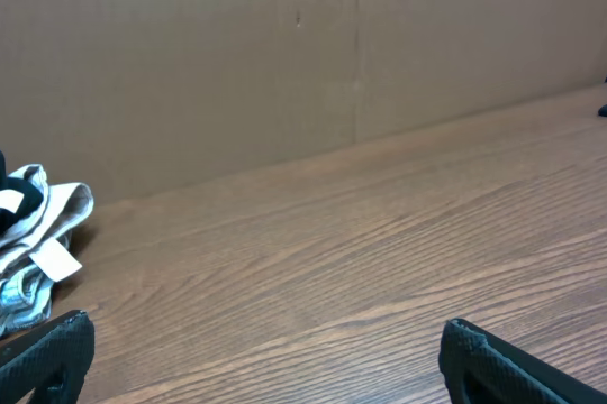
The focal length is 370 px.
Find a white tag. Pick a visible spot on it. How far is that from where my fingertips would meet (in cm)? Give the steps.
Where the fingertips would meet: at (266, 332), depth ≈ 9.5 cm
White tag: at (52, 258), depth ≈ 39.5 cm
Ahead = object depth - fingertip depth = 39.5 - 9.5 = 30.0 cm
Right of the fingertips ≈ -23.6 cm
Down from the fingertips ≈ 2.7 cm
Straight-line distance = √(ahead² + right² + down²) = √(30.0² + (-23.6)² + 2.7²) = 38.3 cm
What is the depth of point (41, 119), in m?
0.51
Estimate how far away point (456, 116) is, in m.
0.73
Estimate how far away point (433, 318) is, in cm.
31.0
